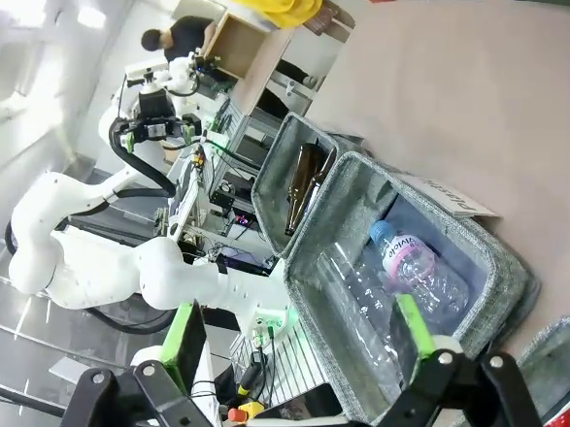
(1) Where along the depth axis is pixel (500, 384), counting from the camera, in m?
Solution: Depth: 0.077m.
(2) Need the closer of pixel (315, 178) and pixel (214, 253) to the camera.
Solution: Pixel (315, 178) is closer.
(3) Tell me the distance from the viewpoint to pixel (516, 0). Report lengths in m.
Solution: Close to 0.375m.
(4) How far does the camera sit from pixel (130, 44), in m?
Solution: Pixel (130, 44) sits about 4.210m away.
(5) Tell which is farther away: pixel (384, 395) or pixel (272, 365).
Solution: It would be pixel (272, 365).
